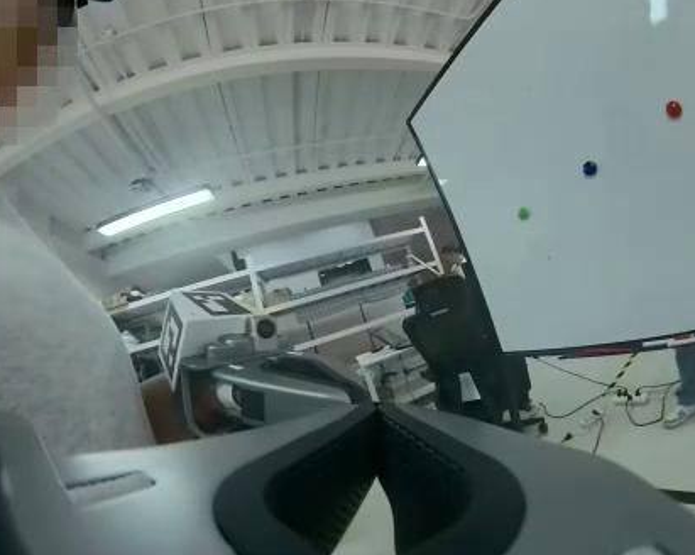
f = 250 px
Operator: depth check: the spot at (x=557, y=190) vs the spot at (x=455, y=295), which is farther
Robot: The spot at (x=455, y=295).
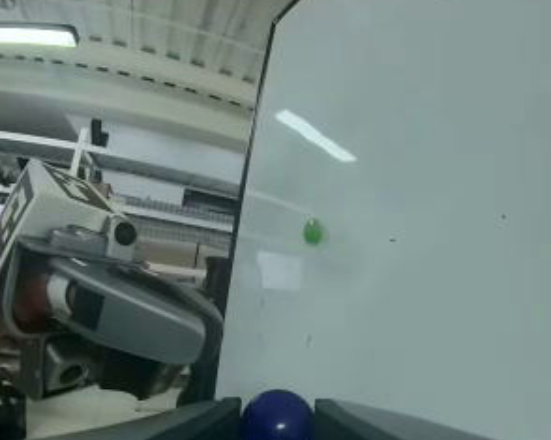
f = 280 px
Operator: depth check: the spot at (x=90, y=73) vs the spot at (x=450, y=263), which is farther
Robot: The spot at (x=90, y=73).
